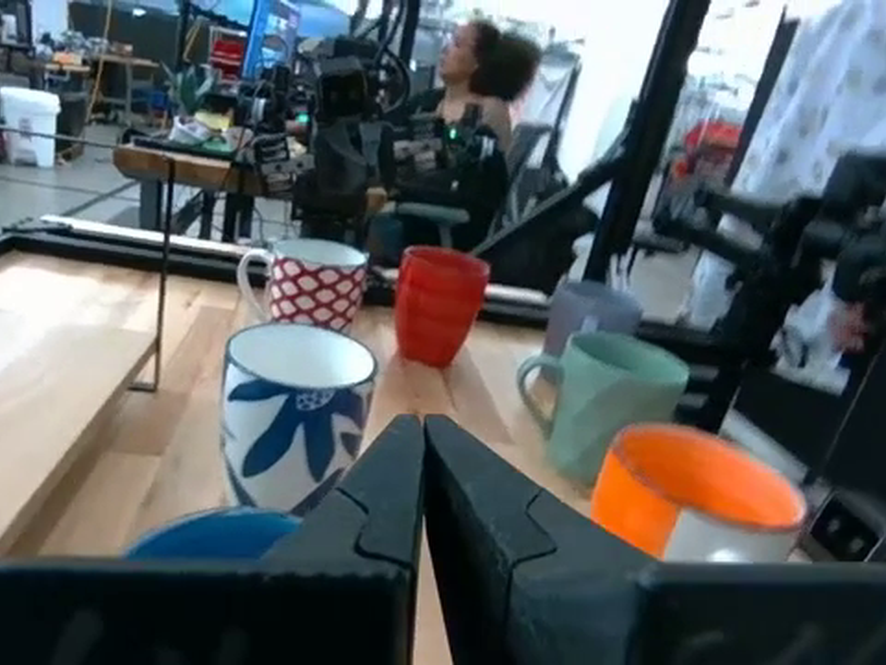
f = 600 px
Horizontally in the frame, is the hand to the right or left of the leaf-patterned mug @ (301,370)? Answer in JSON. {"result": "right"}
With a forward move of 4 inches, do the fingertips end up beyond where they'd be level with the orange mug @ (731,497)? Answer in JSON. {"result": false}
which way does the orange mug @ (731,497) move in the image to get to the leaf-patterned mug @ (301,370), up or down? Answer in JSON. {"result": "up"}
